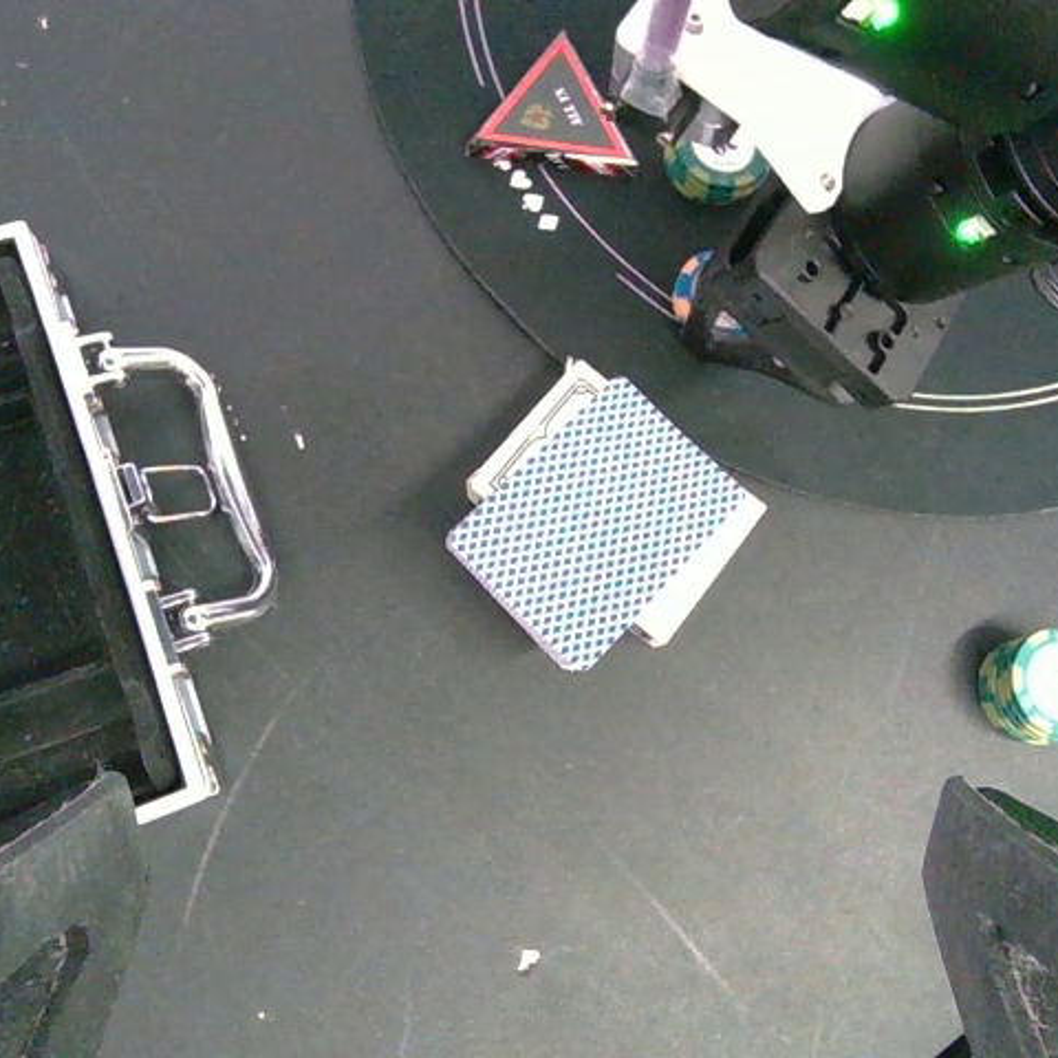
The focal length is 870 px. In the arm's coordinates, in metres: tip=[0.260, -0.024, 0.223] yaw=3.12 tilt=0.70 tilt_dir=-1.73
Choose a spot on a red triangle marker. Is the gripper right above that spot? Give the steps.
Red triangle marker: at (554, 120)
Going straight down, the gripper lands at: (468, 777)
Gap right in the image ≈ 0.028 m
Gap up in the image ≈ 0.258 m
Image right, in the arm's axes = (cos(yaw), sin(yaw)) = (cos(3.12), sin(3.12)) = (-1.000, 0.022)
Image up, in the arm's axes = (-sin(yaw), cos(yaw)) = (-0.022, -1.000)
Move = gap right × image right + gap up × image up = 0.028 × (-1.000, 0.022) + 0.258 × (-0.022, -1.000) = (-0.034, -0.257) m
Goal = tip + move = (0.260, -0.024) + (-0.034, -0.257) = (0.226, -0.281) m
Length of the move = √((-0.034)² + (-0.257)²) = 0.259 m
Lined up (within 0.02 m)? 0.259 ≥ 0.02, so no
